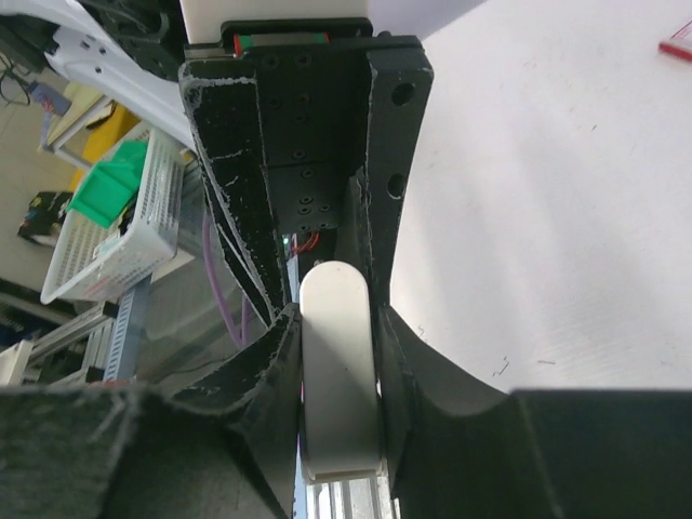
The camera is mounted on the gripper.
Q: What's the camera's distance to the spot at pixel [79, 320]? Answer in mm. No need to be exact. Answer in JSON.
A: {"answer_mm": 789}
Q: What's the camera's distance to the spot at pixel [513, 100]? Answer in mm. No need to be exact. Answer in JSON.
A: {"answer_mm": 470}
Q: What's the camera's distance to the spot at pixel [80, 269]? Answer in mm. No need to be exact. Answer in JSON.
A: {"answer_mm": 782}
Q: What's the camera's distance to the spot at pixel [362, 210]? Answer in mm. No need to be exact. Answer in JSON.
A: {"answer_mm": 153}
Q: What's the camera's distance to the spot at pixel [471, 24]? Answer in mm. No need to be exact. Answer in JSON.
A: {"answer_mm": 567}
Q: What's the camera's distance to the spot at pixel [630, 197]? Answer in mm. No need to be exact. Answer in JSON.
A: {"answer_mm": 353}
